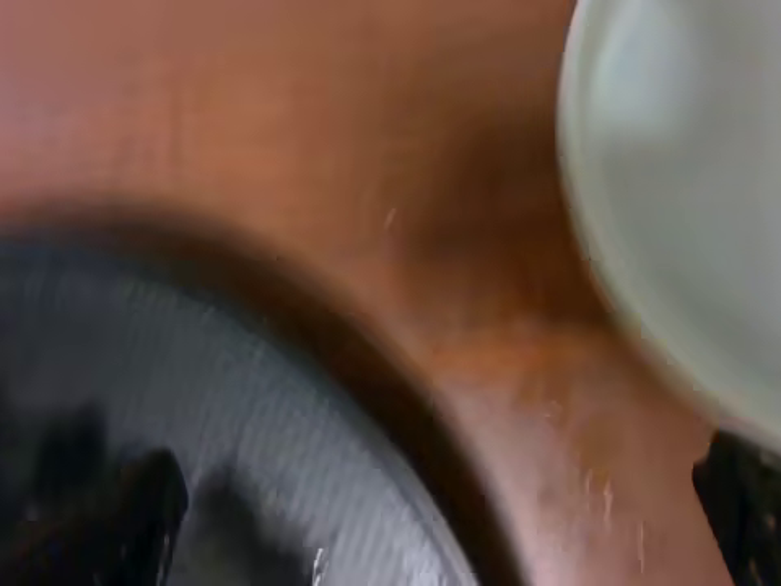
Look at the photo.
How far does the hand have to reach forward to get level with the pale plate at (773, 212)?
(A) 1.6 in
(B) 0.5 in
(C) 0.9 in
(D) 2.8 in
=> D
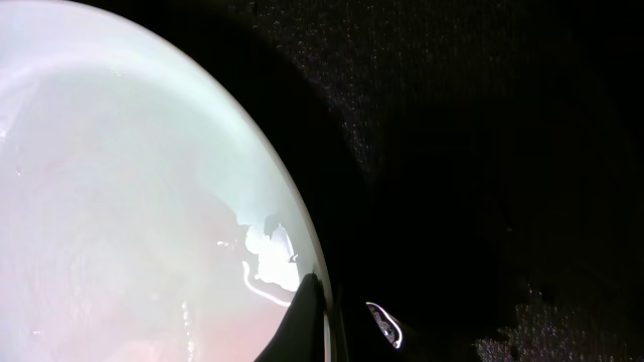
How far does the hand have to reach forward to get level with the mint plate at (122, 201)?
(A) 0.9 in
(B) 1.4 in
=> B
